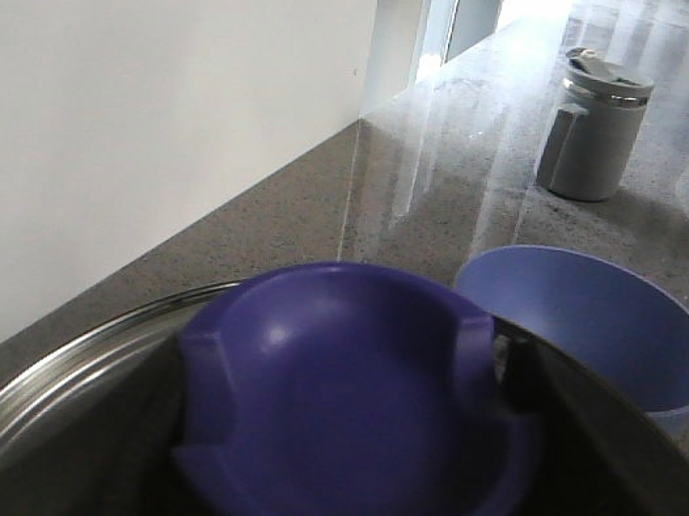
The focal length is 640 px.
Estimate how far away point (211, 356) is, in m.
0.10
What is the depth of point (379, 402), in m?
0.10
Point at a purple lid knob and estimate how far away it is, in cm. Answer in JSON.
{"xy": [356, 383], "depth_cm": 10.7}
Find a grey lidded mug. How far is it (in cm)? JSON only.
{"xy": [597, 127], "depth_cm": 63.1}
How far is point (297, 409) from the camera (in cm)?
10.2
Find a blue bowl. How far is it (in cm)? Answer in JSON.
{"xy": [605, 314], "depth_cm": 43.8}
